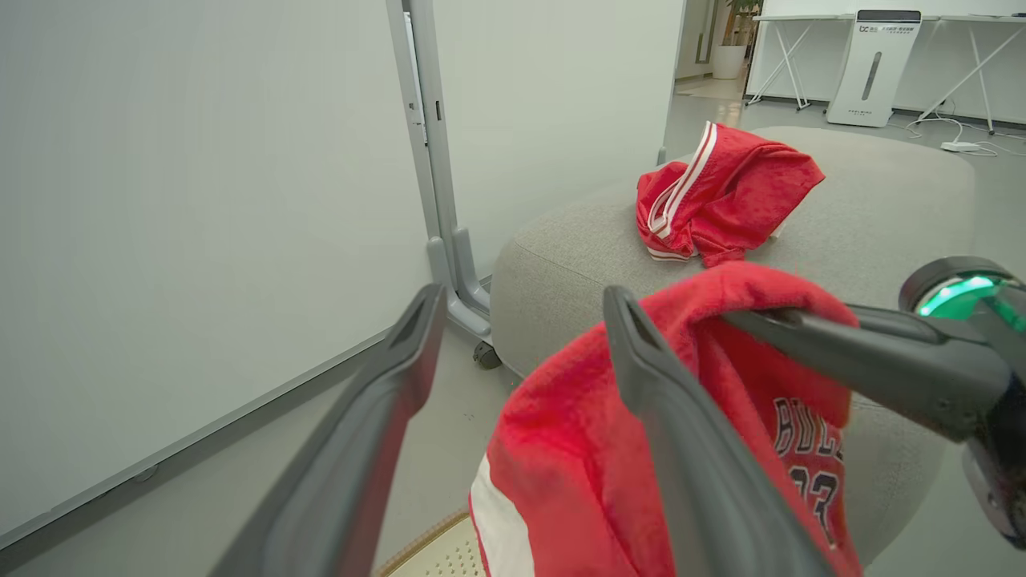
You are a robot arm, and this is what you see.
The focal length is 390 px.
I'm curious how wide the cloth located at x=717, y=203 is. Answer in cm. 12.0cm
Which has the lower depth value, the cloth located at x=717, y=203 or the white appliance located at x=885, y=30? the cloth
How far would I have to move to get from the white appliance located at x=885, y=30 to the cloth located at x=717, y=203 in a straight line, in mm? 3344mm
